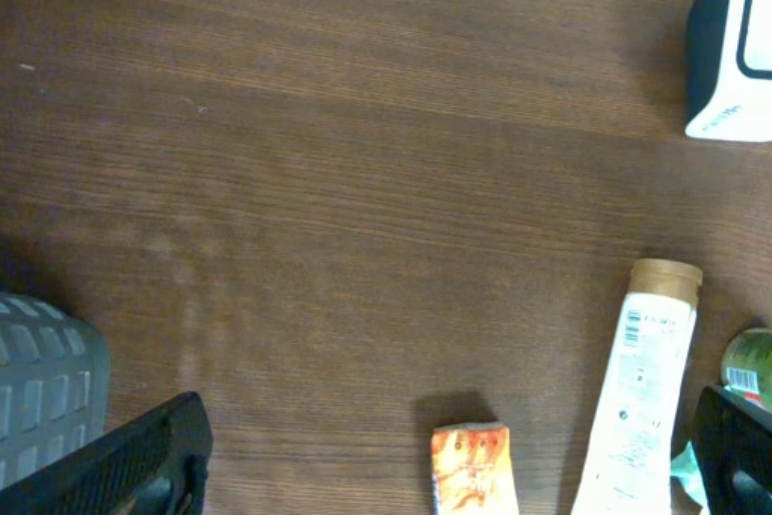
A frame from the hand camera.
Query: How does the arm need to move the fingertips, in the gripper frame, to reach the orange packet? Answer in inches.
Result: 1 in to the right, 9 in down, 6 in forward
